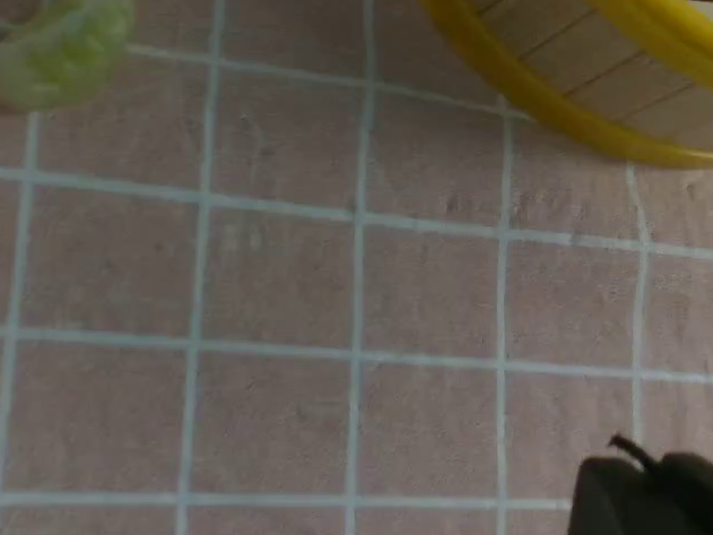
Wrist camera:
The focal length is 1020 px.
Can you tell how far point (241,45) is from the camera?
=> I'd say 308 mm.
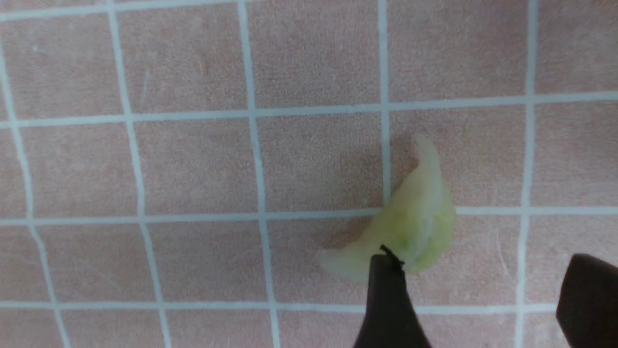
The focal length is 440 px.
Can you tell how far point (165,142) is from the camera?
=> I'd say 175 mm.
